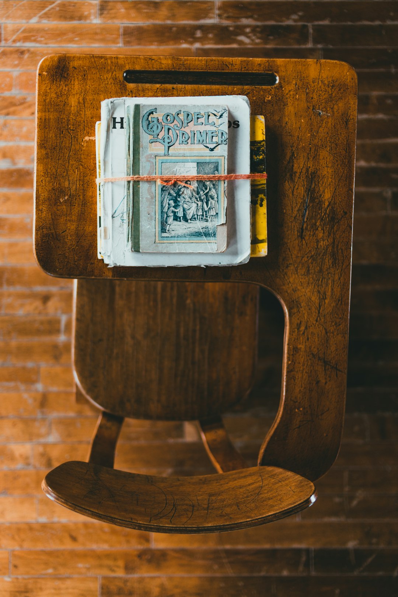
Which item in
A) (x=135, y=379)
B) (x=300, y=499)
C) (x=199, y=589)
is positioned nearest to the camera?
(x=300, y=499)

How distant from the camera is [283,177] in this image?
2.46 ft

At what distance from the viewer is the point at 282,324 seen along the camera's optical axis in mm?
1328

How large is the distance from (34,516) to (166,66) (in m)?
1.31

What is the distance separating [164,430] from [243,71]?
40.4 inches

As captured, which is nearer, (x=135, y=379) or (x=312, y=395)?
(x=312, y=395)

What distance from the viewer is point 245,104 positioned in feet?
2.33

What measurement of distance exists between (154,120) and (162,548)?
1233mm

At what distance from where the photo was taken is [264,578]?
4.28 feet

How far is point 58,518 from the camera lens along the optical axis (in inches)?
51.6

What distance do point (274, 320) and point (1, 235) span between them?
895 millimetres

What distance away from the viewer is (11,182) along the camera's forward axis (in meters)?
1.31

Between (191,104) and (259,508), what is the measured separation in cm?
64

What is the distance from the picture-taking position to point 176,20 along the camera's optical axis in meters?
1.31

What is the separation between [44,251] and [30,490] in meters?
0.92

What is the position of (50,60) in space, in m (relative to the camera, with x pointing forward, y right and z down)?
(0.73, -0.26, -0.41)

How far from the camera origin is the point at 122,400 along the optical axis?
3.30 feet

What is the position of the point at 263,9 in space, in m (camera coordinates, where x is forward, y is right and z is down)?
(1.32, 0.20, -0.90)

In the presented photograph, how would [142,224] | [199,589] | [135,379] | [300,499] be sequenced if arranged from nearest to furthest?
[300,499], [142,224], [135,379], [199,589]

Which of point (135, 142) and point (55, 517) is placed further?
point (55, 517)

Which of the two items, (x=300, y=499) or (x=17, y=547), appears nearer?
(x=300, y=499)

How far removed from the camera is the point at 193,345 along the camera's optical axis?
1033 millimetres

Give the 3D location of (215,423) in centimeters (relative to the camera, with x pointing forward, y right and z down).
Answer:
(104, 4, 31)
